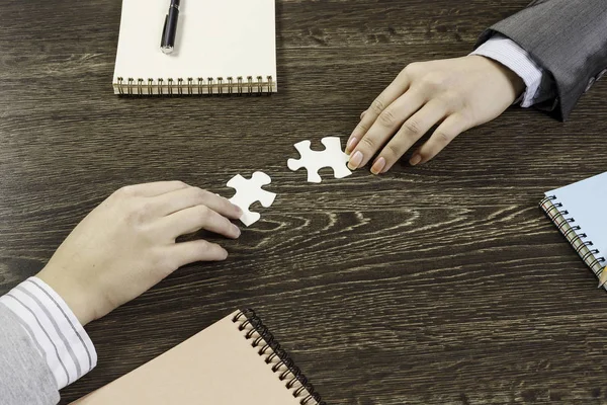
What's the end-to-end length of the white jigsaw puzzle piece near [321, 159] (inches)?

About 2.1 inches.

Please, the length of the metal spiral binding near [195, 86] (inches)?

About 5.6 inches.

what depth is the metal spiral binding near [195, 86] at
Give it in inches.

About 35.5 inches.

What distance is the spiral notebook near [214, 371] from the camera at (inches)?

About 30.1 inches.

